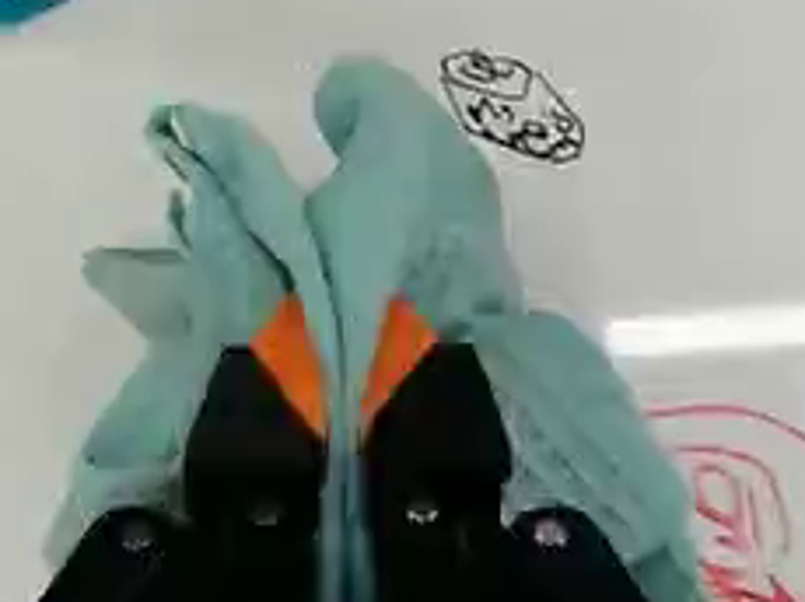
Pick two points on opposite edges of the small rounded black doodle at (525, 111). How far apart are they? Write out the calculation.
Actual span ≈ 7.2 cm
Edges: (438, 68), (582, 140)
Apparent span = √((582 − 438)² + (140 − 68)²) = 161 px
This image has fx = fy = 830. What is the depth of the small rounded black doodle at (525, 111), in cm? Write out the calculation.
Depth = focal length × actual span / apparent span = 830 × 7.2 / 161 = 37.1 cm
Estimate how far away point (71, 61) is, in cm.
40.2
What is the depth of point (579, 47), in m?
0.388
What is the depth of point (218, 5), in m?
0.417
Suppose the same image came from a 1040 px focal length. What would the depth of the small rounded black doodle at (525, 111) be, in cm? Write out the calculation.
Depth = focal length × actual span / apparent span = 1040 × 7.2 / 161 = 46.5 cm
